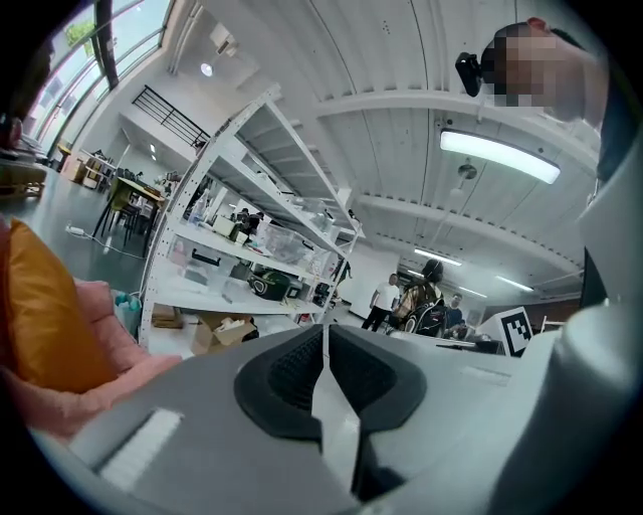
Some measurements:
Q1. Is the separation between the point at [290, 316] and the camera under 3.3 m?
(A) Yes
(B) No
A1. A

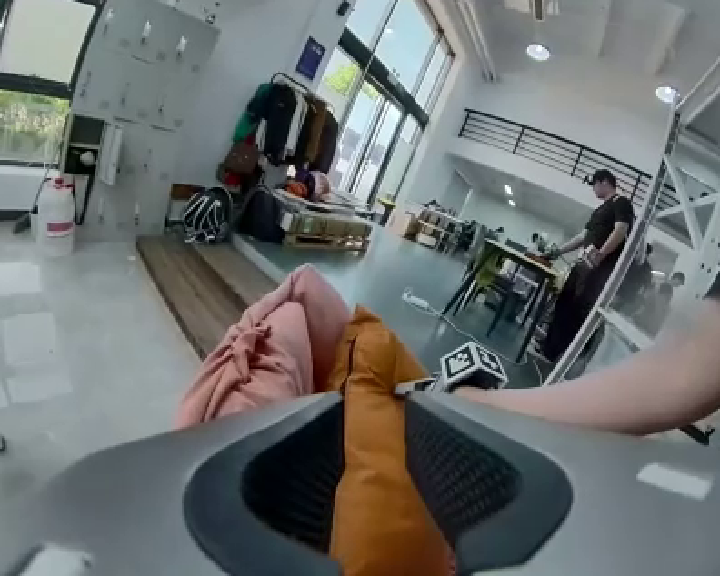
Q2. Is the separation between the pink seat located at [248, 362] and the camera under 0.13 m?
(A) Yes
(B) No
A2. B

